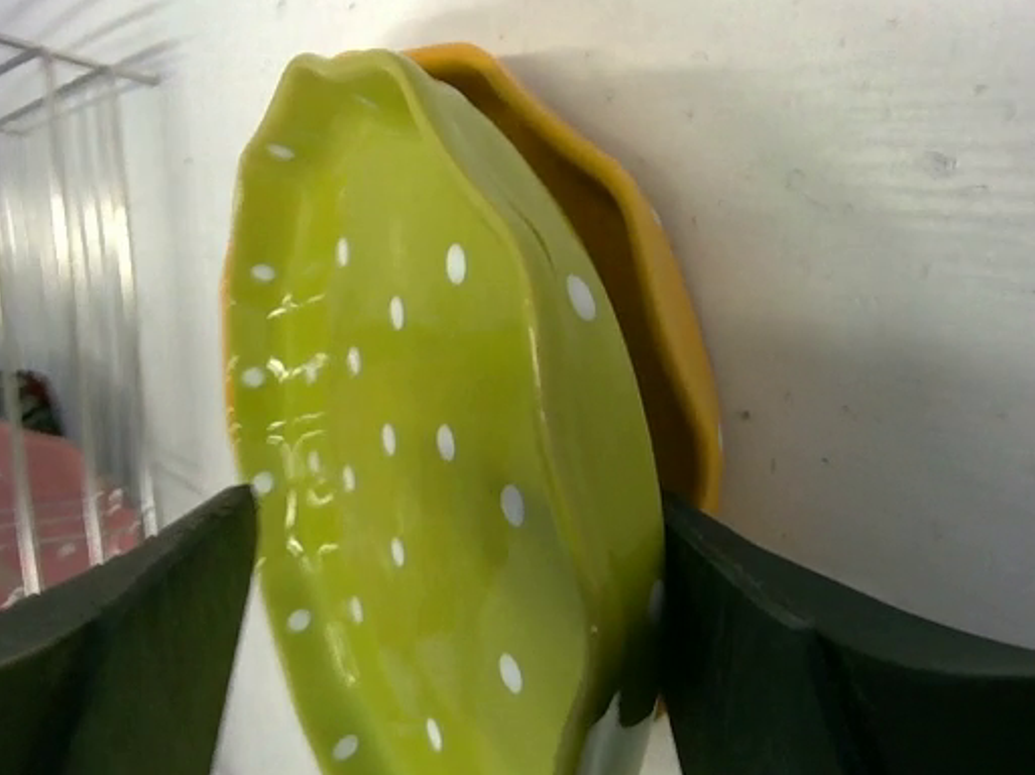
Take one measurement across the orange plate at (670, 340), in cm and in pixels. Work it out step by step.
Physical size ≈ 9.5 cm
Edges: (481, 50), (722, 454)
Size in pixels = √((722 - 481)² + (454 - 50)²) = 470 px
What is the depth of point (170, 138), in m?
0.351
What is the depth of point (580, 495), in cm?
10.9
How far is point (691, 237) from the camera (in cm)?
16.1
